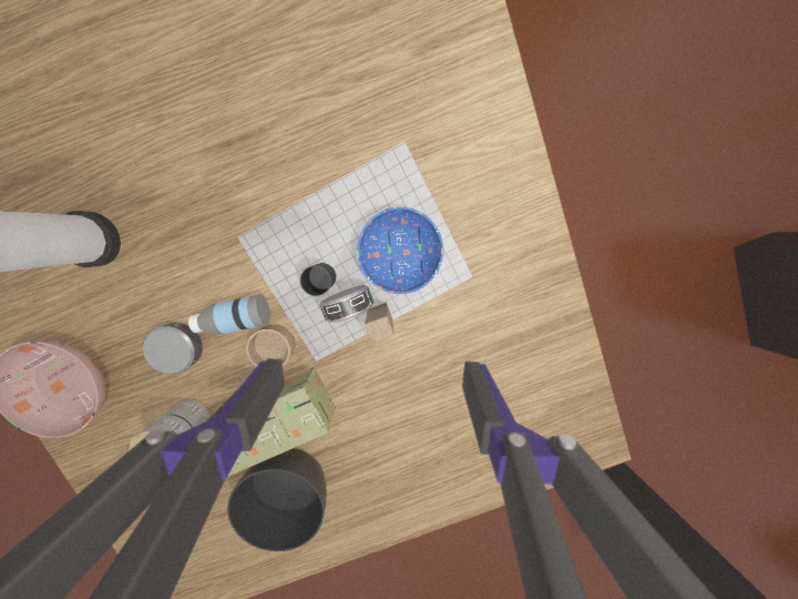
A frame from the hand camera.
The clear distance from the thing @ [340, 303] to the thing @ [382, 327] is 0.011m.
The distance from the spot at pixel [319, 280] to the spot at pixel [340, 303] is 0.094m.
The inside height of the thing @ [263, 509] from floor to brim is 0.074m.
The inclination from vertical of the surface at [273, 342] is 90°.
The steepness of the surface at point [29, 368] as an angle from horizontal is 33°.
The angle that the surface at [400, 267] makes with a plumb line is 90°.
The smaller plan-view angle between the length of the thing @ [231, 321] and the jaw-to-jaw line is 12°.
